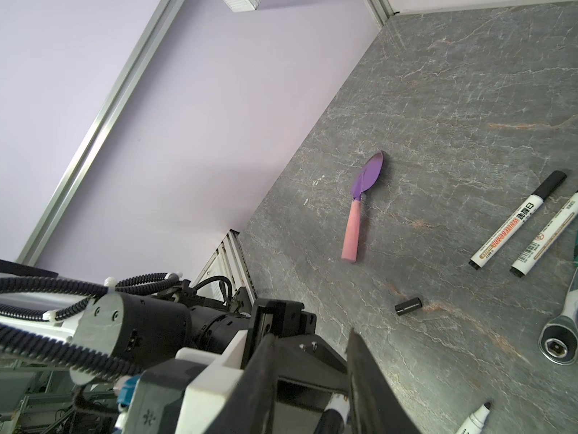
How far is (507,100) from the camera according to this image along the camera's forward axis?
12.53 inches

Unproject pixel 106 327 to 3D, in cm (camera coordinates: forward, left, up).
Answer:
(18.0, 12.5, -7.0)

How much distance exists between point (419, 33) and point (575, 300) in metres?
0.53

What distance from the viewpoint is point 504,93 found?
326 mm

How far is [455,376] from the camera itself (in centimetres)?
26.4

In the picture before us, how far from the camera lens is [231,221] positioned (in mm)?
747

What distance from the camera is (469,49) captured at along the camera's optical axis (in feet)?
1.29

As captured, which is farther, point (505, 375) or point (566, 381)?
point (505, 375)

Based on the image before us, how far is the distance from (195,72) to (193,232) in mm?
387

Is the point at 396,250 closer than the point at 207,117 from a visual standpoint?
Yes

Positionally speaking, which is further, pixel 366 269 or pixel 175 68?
pixel 175 68

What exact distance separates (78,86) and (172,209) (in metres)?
0.29

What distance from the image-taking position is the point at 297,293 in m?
0.49

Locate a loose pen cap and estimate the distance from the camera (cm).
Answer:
[409, 306], 31.4 cm

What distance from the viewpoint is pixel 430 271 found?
32.1 centimetres

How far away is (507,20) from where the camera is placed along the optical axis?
35.9 cm

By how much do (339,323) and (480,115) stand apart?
14.61 inches

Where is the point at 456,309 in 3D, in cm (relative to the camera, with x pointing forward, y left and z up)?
(28.4, -20.6, -10.6)
